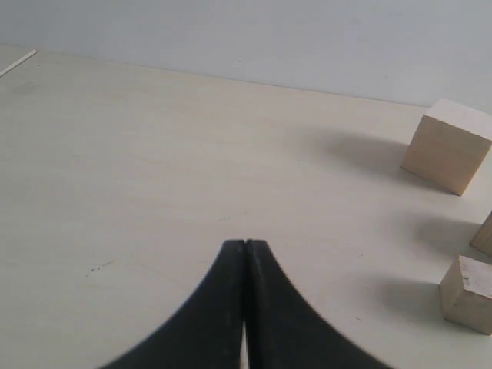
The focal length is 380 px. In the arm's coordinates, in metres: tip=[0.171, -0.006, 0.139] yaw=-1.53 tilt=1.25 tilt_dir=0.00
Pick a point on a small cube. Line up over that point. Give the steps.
Small cube: at (450, 145)
Going straight down, the gripper lands: below the image
Gap right in the image: about 0.255 m
Gap up in the image: about 0.289 m
Image right, in the arm's axes = (cos(yaw), sin(yaw)) = (cos(-1.53), sin(-1.53)) = (0.041, -0.999)
Image up, in the arm's axes = (-sin(yaw), cos(yaw)) = (0.999, 0.041)
Move = gap right * image right + gap up * image up = 0.255 * (0.041, -0.999) + 0.289 * (0.999, 0.041) = (0.299, -0.243) m
New position = tip + move = (0.171, -0.006) + (0.299, -0.243) = (0.470, -0.249) m
Length of the move = sqrt(0.299^2 + (-0.243)^2) = 0.385 m
Lined up before the move (within 0.02 m)? 0.385 >= 0.02, so no
